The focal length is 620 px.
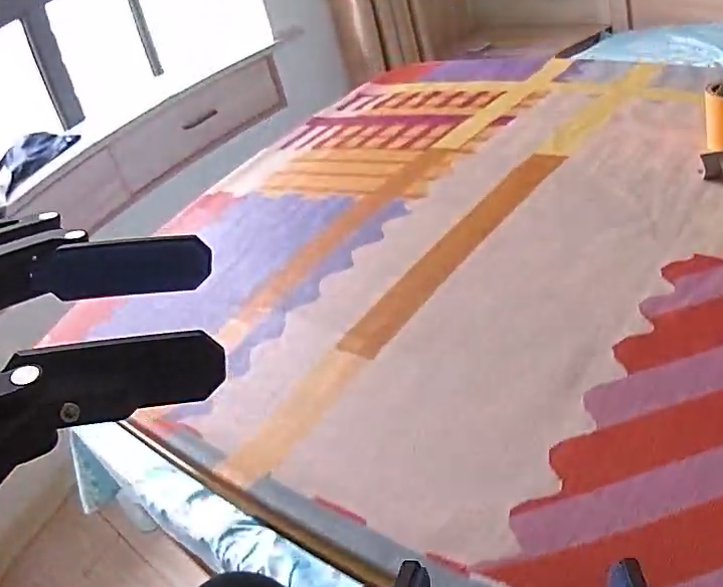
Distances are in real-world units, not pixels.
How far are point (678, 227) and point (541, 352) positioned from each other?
109mm

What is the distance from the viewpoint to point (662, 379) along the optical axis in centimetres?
20.7

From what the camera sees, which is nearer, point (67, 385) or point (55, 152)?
point (67, 385)

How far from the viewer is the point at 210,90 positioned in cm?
166.3

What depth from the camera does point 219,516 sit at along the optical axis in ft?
2.04

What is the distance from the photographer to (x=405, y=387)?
25.3 centimetres

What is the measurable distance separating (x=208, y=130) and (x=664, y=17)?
1.46 metres

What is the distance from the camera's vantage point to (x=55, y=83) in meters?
1.97

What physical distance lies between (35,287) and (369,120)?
41.3cm

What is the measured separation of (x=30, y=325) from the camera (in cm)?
140.1

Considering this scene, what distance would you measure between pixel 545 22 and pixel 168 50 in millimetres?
1393

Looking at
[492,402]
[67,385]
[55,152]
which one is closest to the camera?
[67,385]

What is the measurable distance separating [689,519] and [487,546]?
2.55 inches

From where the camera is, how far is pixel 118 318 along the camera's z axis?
0.42 m

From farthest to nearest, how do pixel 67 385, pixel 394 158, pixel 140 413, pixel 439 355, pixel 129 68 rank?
pixel 129 68
pixel 394 158
pixel 140 413
pixel 439 355
pixel 67 385

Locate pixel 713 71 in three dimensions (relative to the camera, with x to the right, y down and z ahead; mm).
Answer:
(277, -205, 443)

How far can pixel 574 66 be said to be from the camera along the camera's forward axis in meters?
0.52

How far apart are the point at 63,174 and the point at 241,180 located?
110.7 centimetres

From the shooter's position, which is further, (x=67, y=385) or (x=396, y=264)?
(x=396, y=264)

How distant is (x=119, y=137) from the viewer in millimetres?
1503

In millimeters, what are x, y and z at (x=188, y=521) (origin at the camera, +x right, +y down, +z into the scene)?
(-202, 236, 636)

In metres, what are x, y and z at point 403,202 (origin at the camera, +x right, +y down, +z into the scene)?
(0.025, -0.058, 0.392)

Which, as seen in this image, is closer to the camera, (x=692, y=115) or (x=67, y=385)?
(x=67, y=385)
